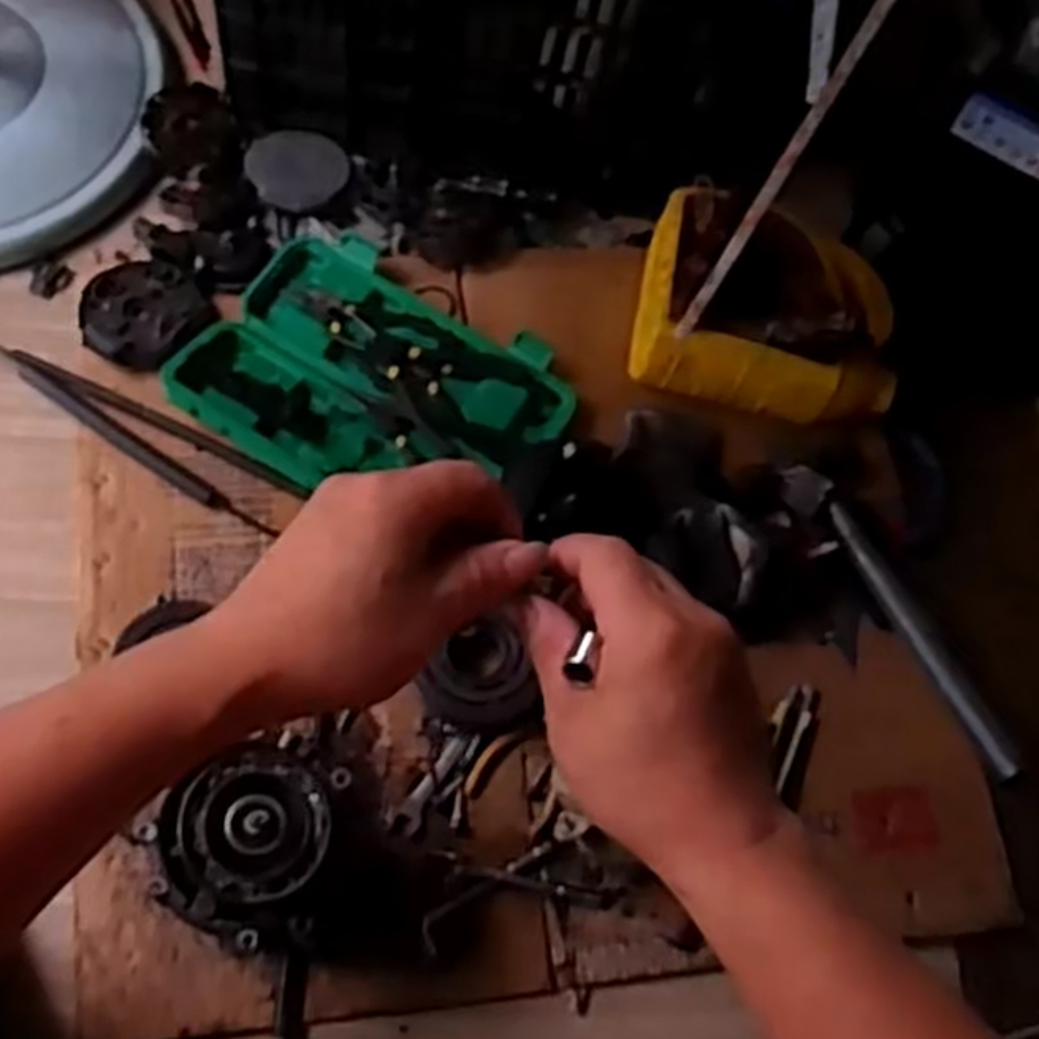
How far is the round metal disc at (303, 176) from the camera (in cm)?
111.0
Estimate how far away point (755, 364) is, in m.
0.975
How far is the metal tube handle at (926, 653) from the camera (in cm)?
91.0
